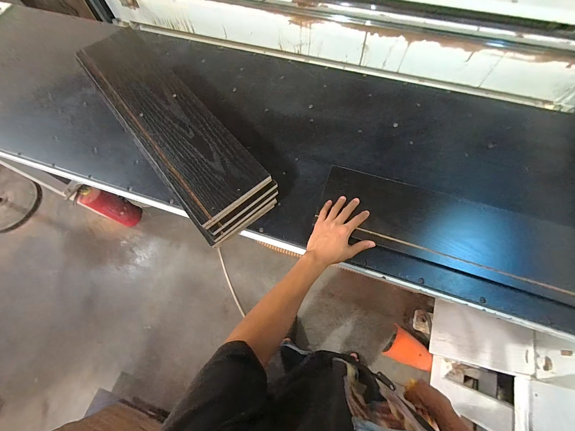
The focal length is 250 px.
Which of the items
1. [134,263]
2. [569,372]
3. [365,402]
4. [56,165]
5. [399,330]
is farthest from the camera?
[134,263]

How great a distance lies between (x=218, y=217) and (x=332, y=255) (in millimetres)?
250

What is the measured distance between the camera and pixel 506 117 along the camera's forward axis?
66.1cm

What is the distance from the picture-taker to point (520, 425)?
0.67 metres

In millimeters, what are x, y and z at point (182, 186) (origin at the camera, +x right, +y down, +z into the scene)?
(-220, -61, 524)

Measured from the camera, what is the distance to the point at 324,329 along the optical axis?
51.57 inches

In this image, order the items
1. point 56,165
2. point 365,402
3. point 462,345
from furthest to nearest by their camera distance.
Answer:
point 462,345, point 56,165, point 365,402

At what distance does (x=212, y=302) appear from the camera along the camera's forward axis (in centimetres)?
140.8

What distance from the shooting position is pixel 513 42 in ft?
2.70

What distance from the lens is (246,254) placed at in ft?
4.77

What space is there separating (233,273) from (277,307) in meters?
1.05

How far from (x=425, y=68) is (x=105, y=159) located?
3.760ft

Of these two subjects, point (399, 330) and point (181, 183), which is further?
point (399, 330)

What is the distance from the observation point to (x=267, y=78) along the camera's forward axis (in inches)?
30.35

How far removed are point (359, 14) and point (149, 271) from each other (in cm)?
162.3

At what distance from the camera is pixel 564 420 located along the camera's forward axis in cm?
55.1

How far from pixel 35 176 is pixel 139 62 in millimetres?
1017

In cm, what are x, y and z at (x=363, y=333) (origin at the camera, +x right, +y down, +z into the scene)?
(40.1, 61.9, 129.9)

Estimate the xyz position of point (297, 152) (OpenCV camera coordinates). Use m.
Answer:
(0.026, -0.169, 0.665)

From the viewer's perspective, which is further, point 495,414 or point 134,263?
point 134,263

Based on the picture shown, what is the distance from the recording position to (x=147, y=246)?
1553 mm

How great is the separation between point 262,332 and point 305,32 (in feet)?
3.55

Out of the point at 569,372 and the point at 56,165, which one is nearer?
the point at 569,372
